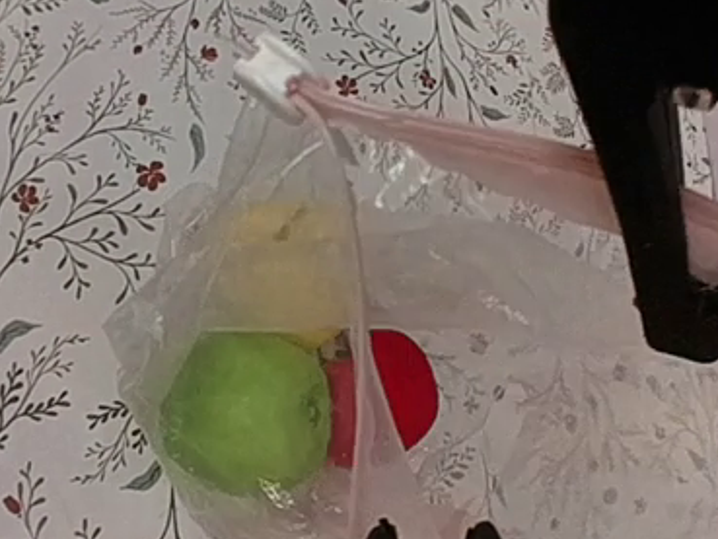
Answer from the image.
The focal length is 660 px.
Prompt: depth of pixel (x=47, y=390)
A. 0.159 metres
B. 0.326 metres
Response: B

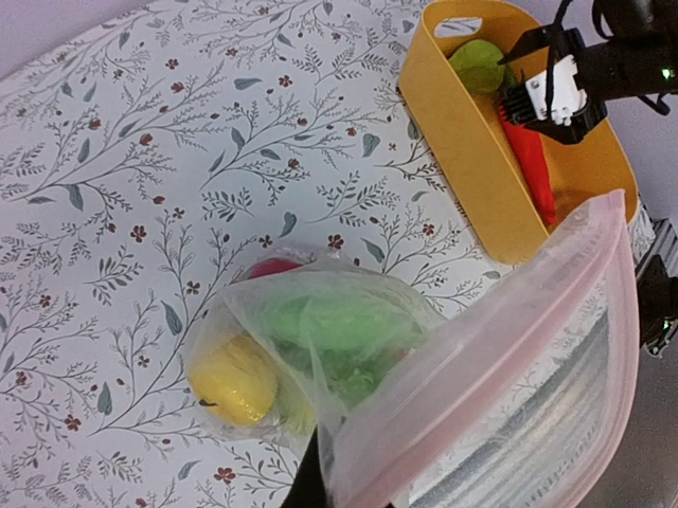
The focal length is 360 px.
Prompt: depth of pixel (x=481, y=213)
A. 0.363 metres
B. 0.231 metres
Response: A

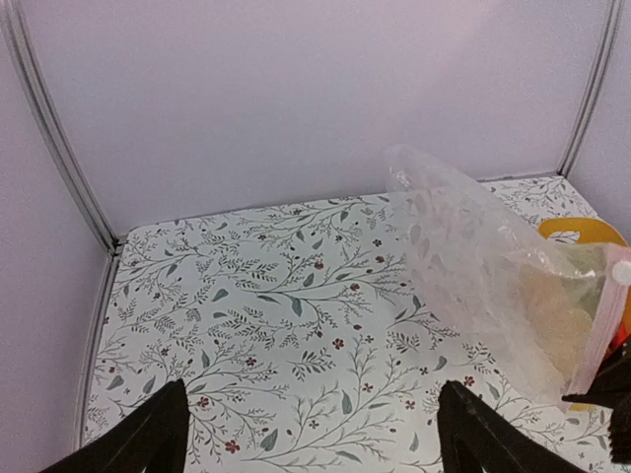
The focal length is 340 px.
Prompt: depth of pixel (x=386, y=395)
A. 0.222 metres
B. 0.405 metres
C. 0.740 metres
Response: B

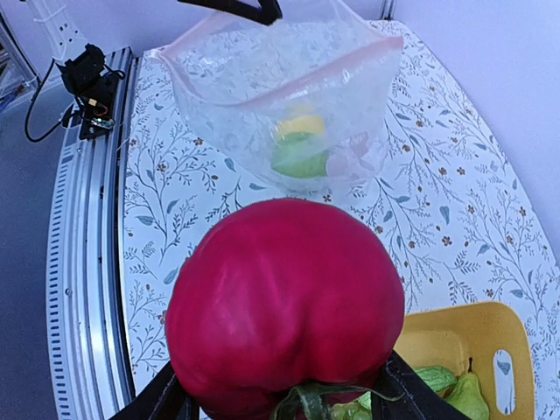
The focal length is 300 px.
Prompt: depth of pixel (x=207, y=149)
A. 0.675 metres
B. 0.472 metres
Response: B

